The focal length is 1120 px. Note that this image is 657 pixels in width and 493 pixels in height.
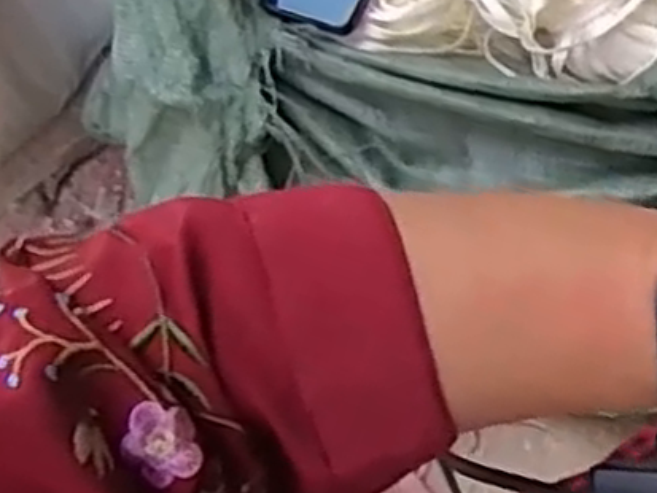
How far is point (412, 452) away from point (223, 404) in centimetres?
4.6

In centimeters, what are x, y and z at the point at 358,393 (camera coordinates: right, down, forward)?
(0.7, 3.4, 26.1)

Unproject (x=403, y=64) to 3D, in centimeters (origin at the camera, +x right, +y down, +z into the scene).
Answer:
(4.8, -11.5, 69.9)

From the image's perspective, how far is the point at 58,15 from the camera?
3.104 ft

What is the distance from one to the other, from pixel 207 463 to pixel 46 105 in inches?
28.96

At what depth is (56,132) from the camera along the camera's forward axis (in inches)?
37.50

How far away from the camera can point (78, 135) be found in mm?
967

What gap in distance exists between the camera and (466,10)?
2.265 feet

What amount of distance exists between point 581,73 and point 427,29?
3.97 inches

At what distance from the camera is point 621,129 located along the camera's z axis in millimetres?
673

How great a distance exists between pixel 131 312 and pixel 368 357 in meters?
0.06

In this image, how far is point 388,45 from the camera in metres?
0.71

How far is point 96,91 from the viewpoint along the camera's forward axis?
35.58 inches

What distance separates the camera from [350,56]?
2.293ft

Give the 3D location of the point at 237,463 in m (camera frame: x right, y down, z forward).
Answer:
(-0.021, 0.052, 0.271)

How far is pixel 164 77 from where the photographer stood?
0.73 metres
